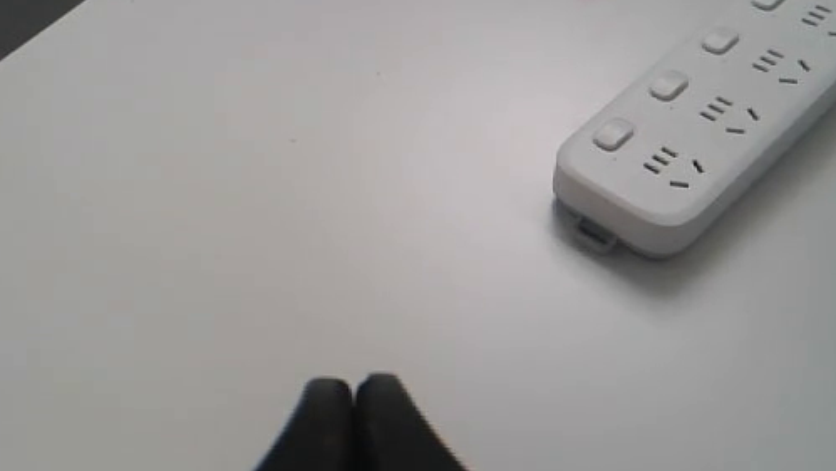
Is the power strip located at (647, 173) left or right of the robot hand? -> right
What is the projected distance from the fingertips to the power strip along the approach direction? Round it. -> 26 centimetres
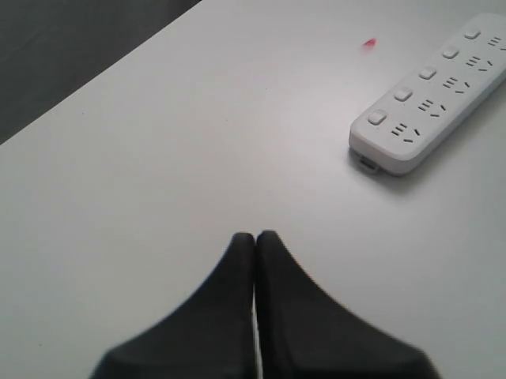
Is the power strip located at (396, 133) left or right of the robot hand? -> right
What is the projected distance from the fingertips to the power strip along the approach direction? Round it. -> 26 centimetres
